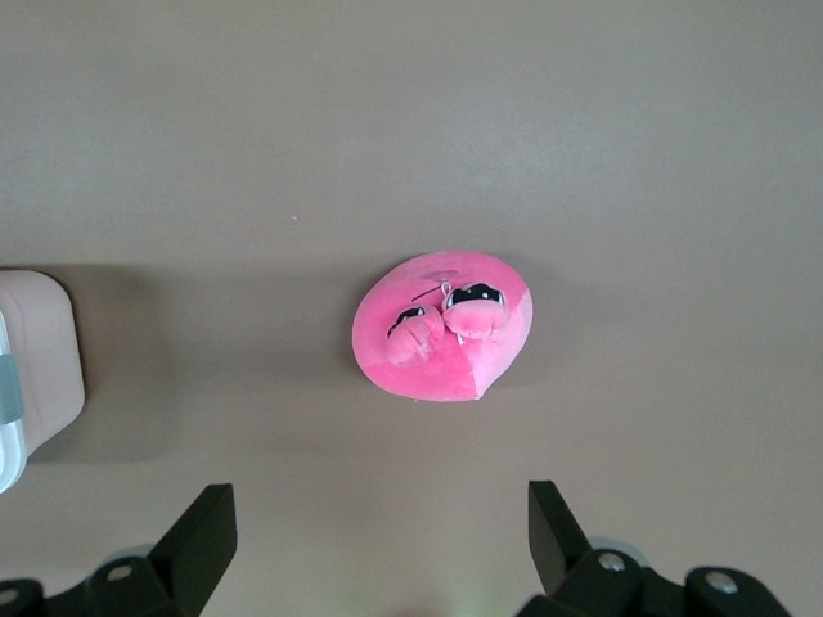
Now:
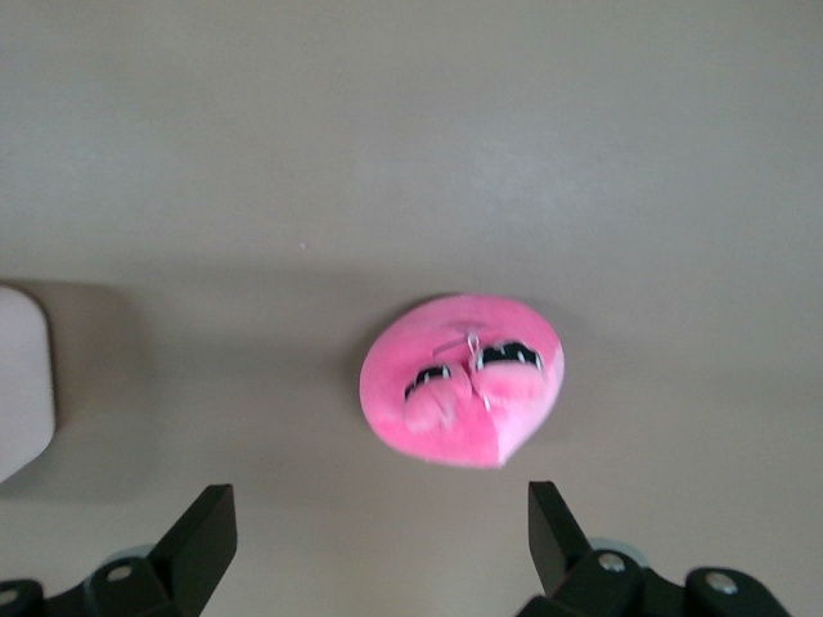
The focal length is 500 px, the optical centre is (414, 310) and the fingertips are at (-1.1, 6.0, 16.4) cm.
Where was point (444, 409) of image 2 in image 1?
[419, 341]
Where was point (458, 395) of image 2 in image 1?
[431, 328]
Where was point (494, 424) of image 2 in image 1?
[468, 358]
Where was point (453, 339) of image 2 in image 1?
[429, 287]
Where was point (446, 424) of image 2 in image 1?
[422, 354]
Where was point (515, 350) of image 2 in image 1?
[480, 290]
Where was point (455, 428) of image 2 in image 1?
[432, 359]
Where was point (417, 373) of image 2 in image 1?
[397, 316]
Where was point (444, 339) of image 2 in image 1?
[421, 288]
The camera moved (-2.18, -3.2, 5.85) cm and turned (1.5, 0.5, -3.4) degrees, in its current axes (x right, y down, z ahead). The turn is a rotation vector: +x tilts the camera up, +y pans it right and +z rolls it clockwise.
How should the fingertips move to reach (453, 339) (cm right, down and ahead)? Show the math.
Match in image 1: (429, 287)
Lens distortion: small
Corrected for the turn = (429, 287) rotated by (-1.5, -0.5, 3.4) degrees = (426, 301)
Disparity in y = 301 - 339 = -38 px
Pixels from centre = 301 - 310 = -9 px
Depth = (focal length · move down - pixels from centre · move ahead) / disparity = (500 · (-3.2) - (-9) · 5.85) / (-38) = (-1600 - (-52.65)) / (-38) = -1547.35 / (-38) = 40.7 cm
Right of the camera = (x - centre x) · depth / focal length = (453 - 414) · 40.7 / 500 = 3.2 cm
Down from the camera = (y - centre y) · depth / focal length = (339 - 310) · 40.7 / 500 = 2.4 cm
Offset = (right, down, depth) - fingertips = (3.2, 2.4, 40.7) - (-1.1, 6.0, 16.4) = (4.3, -3.6, 24.3) cm
Between the fingers? no
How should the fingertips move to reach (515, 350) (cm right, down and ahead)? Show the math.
Match in image 1: (480, 290)
Lens distortion: small
Corrected for the turn = (480, 290) rotated by (-1.5, -0.5, 3.4) degrees = (476, 307)
Disparity in y = 307 - 350 = -43 px
Pixels from centre = 307 - 310 = -3 px
Depth = (focal length · move down - pixels from centre · move ahead) / disparity = (500 · (-3.2) - (-3) · 5.85) / (-43) = (-1600 - (-17.55)) / (-43) = -1582.45 / (-43) = 36.8 cm
Right of the camera = (x - centre x) · depth / focal length = (515 - 414) · 36.8 / 500 = 7.4 cm
Down from the camera = (y - centre y) · depth / focal length = (350 - 310) · 36.8 / 500 = 2.9 cm
Offset = (right, down, depth) - fingertips = (7.4, 2.9, 36.8) - (-1.1, 6.0, 16.4) = (8.5, -3.1, 20.4) cm
Between the fingers? no
